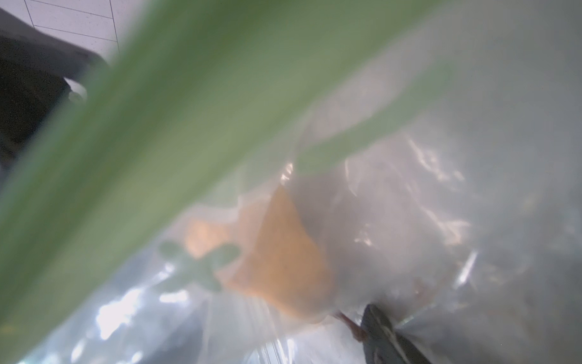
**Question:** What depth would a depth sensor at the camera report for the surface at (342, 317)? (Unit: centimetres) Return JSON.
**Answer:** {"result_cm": 8.8}

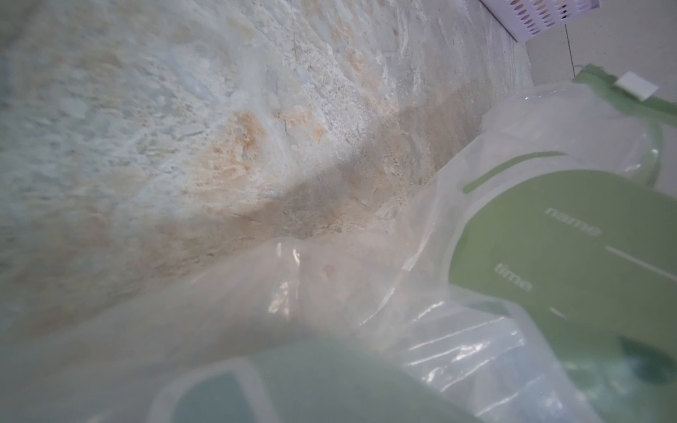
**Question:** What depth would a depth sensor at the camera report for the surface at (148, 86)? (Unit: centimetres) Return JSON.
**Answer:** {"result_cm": 7.1}

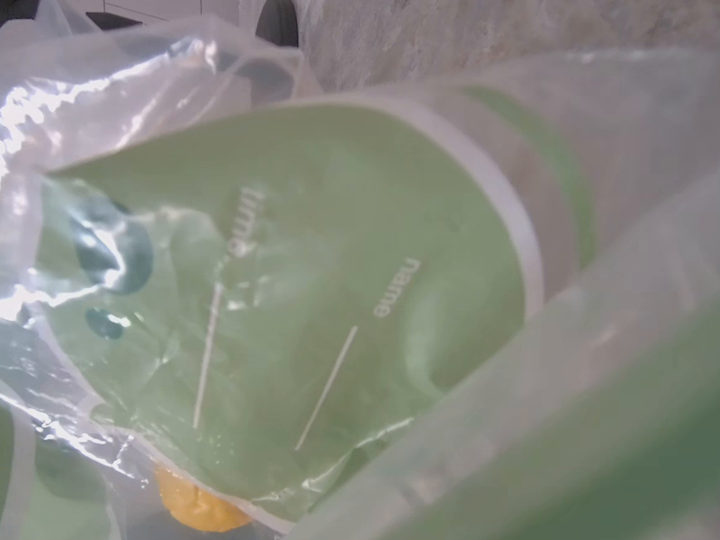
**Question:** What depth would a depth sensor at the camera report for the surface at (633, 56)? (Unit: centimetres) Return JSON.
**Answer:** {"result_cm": 10.8}

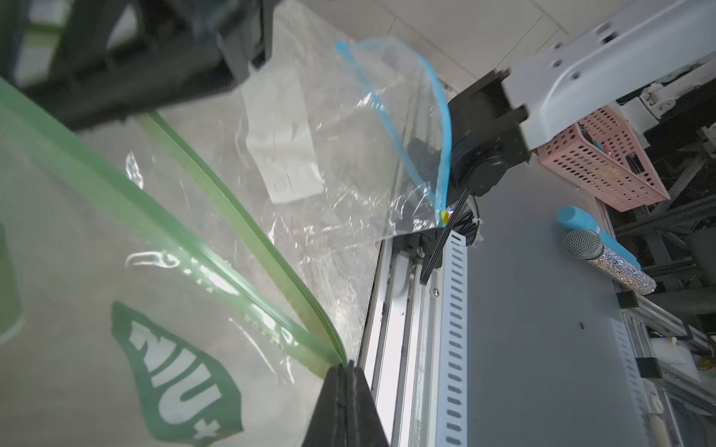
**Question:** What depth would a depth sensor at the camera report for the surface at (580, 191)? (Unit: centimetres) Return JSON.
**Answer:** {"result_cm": 61.4}

